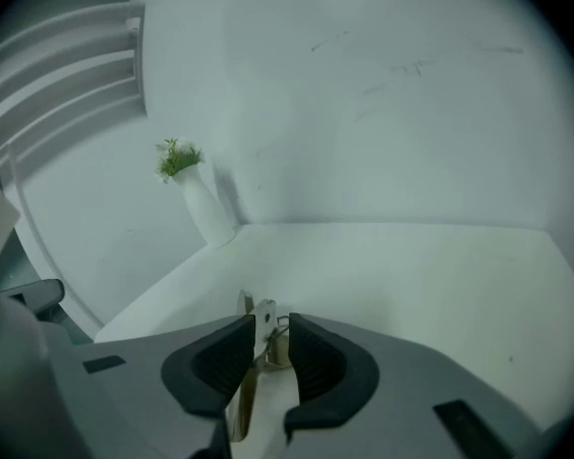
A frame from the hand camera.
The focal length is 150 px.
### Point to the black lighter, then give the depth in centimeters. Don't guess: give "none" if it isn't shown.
none

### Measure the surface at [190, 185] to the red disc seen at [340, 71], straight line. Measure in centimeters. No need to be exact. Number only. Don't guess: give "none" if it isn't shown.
none

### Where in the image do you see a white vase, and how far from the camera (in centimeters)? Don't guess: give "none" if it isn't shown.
[205, 210], 38 cm

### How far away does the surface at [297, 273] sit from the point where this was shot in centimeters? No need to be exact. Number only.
23

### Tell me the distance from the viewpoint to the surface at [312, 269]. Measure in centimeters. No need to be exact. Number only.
23

